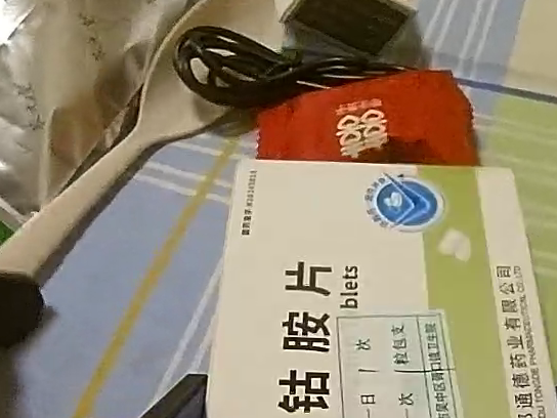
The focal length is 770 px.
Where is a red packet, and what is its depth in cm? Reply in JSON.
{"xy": [413, 117], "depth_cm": 19.9}
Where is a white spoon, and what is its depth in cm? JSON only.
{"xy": [168, 117], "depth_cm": 22.8}
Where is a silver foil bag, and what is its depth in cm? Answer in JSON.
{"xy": [3, 66], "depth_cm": 19.2}
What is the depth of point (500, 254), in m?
0.150
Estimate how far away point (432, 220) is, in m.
0.155
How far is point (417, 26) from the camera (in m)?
0.265
